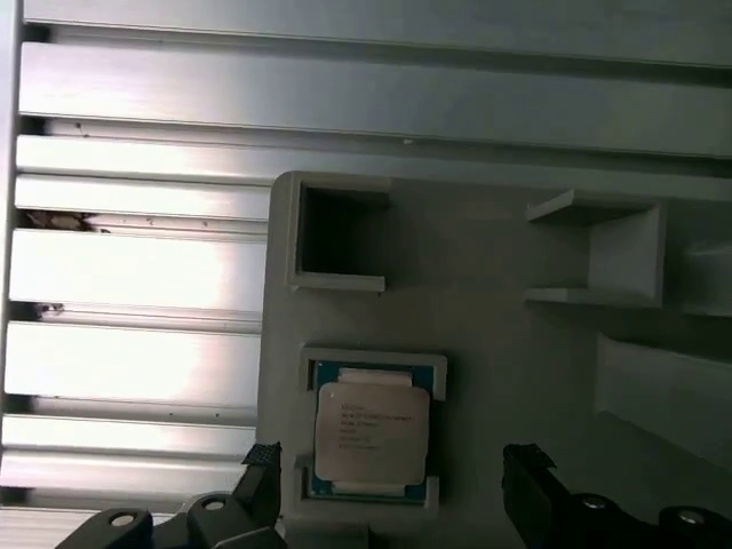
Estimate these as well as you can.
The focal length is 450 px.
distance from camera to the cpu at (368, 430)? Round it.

Estimated at 0.17 metres.

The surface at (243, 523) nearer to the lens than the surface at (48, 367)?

yes

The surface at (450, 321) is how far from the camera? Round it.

Roughly 0.19 metres from the viewpoint.

